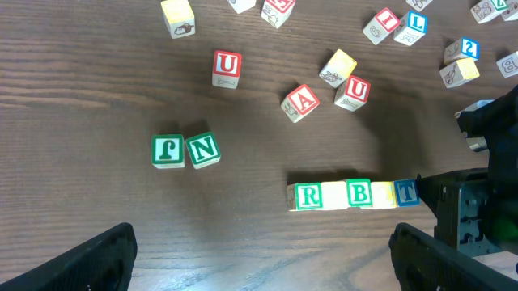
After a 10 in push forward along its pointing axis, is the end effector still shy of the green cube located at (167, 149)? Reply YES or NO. NO
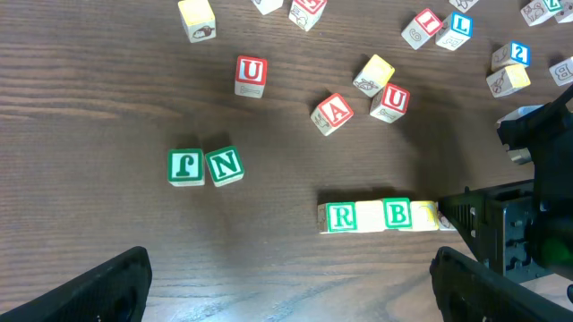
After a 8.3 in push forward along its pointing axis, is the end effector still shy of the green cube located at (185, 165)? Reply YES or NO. NO
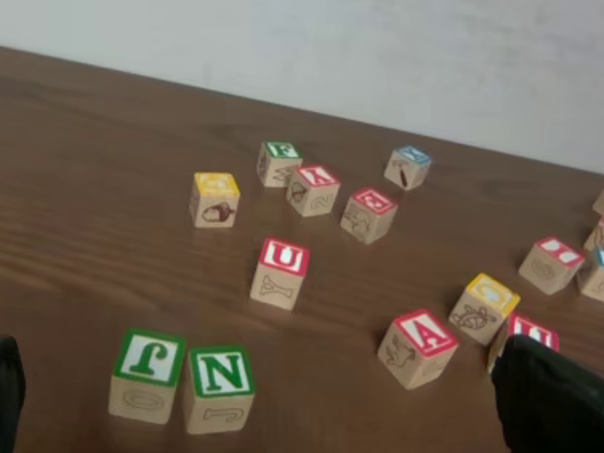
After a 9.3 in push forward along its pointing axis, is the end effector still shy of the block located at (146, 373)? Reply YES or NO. NO
